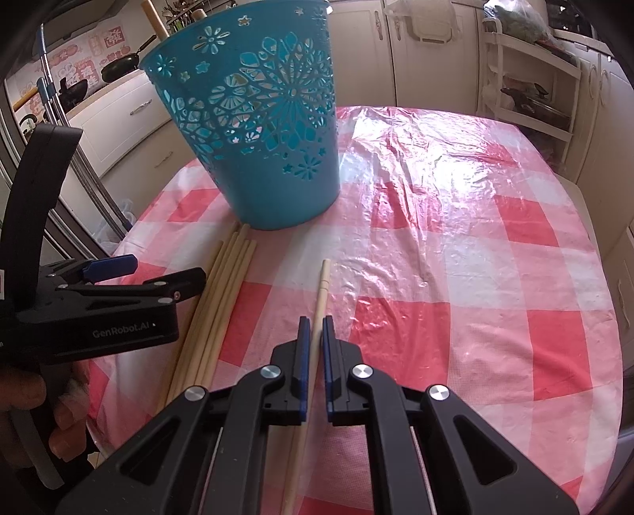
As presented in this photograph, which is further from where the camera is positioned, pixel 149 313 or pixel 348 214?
pixel 348 214

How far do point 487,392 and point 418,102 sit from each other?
1109 millimetres

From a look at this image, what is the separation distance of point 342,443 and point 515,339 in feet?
0.354

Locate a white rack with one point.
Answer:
[531, 79]

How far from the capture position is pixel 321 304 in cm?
14.0

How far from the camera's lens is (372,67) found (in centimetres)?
75.3

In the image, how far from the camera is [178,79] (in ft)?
0.280

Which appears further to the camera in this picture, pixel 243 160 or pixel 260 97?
pixel 243 160

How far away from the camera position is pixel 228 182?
155 millimetres

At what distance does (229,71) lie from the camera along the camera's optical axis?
0.286ft

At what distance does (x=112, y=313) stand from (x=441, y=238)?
192 millimetres

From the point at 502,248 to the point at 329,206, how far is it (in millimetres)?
139

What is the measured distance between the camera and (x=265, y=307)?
0.484 feet

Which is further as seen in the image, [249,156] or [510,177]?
[510,177]

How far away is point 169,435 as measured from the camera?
49 millimetres

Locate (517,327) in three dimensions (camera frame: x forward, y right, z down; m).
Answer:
(0.102, 0.116, 0.036)

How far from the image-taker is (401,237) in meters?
0.160

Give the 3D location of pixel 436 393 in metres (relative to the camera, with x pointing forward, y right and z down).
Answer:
(0.063, 0.038, 0.040)

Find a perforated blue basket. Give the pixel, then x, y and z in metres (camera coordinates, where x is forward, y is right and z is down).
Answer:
(258, 138), at (0.126, -0.034, -0.074)
